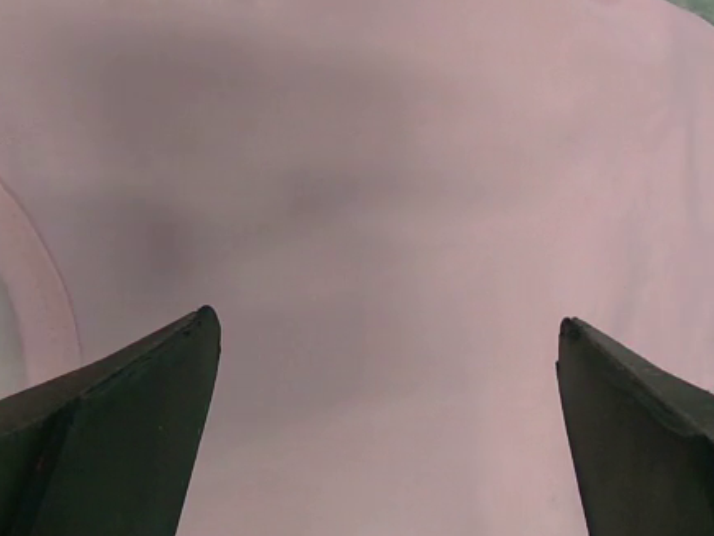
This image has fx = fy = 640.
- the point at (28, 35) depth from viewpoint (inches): 6.9
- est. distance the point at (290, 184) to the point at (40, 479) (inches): 5.9
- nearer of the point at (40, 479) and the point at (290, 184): point at (40, 479)
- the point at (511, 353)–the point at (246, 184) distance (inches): 6.1
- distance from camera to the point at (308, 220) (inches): 9.1
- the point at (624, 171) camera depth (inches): 12.0
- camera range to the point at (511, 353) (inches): 11.8
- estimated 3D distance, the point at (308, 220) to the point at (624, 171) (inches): 6.7
